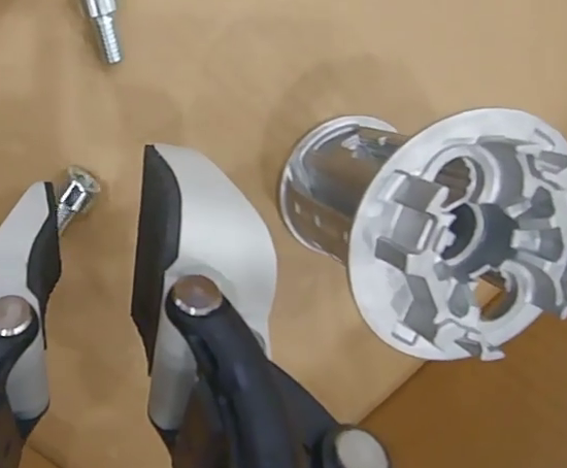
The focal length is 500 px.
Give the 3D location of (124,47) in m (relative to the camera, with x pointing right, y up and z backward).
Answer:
(-0.045, 0.053, -0.135)

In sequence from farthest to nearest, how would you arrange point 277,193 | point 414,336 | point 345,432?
point 277,193
point 414,336
point 345,432

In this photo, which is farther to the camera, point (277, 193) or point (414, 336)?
point (277, 193)

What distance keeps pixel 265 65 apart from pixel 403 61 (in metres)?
0.045

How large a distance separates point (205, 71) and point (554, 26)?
4.61 inches

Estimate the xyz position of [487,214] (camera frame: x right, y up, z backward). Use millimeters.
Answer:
(45, 4, -132)

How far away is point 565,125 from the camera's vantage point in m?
0.199

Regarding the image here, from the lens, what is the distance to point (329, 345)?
19.8 centimetres

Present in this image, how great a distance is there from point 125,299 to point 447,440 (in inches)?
4.52

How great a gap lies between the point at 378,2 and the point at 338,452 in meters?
0.130

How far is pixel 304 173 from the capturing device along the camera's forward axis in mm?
155

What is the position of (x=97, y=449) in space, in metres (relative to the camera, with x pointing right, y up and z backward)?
(-0.065, -0.079, -0.177)

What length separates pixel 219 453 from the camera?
77 millimetres

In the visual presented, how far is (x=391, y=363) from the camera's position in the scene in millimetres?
207

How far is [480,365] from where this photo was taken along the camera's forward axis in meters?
0.202

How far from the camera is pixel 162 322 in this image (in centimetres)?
8.7

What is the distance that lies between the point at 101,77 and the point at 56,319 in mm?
79

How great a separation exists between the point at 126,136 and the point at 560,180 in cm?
10.7

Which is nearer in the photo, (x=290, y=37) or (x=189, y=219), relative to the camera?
(x=189, y=219)

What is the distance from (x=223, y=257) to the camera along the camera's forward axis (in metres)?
0.098

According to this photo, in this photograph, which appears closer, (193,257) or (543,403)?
(193,257)

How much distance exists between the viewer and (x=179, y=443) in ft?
0.302

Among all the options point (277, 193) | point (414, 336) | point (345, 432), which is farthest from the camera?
point (277, 193)
